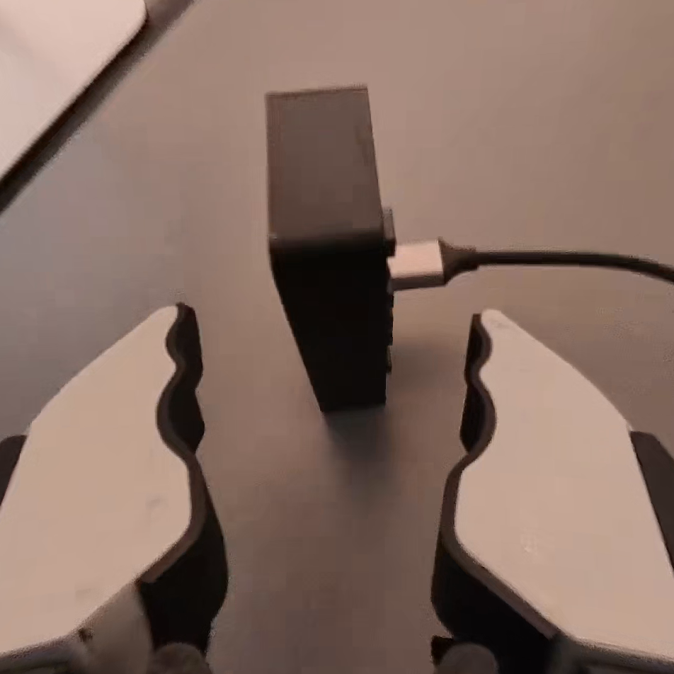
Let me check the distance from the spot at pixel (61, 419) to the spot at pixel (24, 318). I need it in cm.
17.3 centimeters
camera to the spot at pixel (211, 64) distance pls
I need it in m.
0.292 meters
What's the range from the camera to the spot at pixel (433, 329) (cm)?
22.0 centimeters
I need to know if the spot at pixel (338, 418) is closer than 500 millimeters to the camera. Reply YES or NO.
YES
